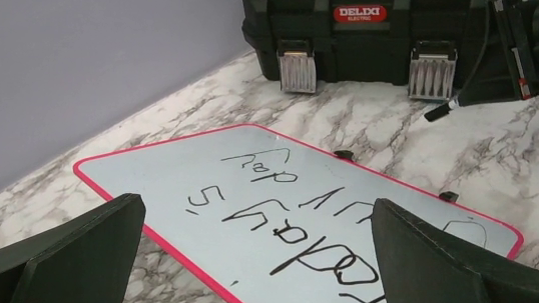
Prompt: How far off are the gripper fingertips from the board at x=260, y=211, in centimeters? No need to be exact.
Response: 25cm

